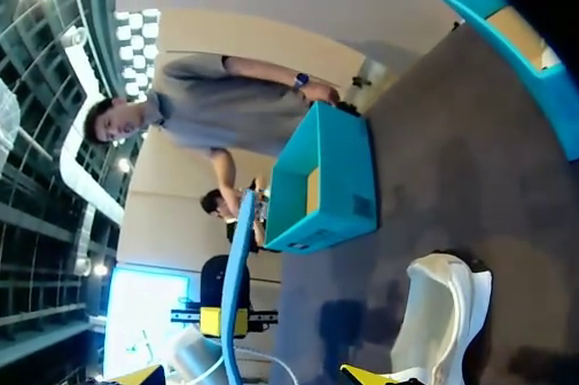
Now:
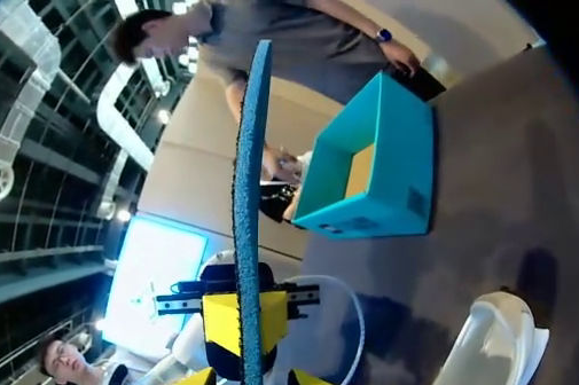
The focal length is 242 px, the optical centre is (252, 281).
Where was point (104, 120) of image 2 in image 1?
[68, 176]
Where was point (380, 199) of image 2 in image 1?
[330, 212]
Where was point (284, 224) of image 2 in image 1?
[260, 252]
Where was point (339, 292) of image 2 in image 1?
[317, 298]
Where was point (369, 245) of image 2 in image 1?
[332, 252]
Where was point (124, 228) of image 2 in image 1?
[103, 282]
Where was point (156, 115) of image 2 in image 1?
[117, 164]
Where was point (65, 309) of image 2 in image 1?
[59, 371]
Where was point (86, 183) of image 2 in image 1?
[59, 242]
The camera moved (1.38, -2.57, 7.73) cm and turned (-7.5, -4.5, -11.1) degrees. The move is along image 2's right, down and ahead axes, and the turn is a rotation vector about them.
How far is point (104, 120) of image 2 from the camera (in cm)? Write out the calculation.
Same point in image 1: (68, 176)
Lens distortion: too large to triangulate
Depth by eye ≈ 299.2 cm
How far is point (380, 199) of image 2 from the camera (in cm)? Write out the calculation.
Same point in image 1: (330, 212)
Lens distortion: too large to triangulate
Depth by eye ≈ 30.2 cm
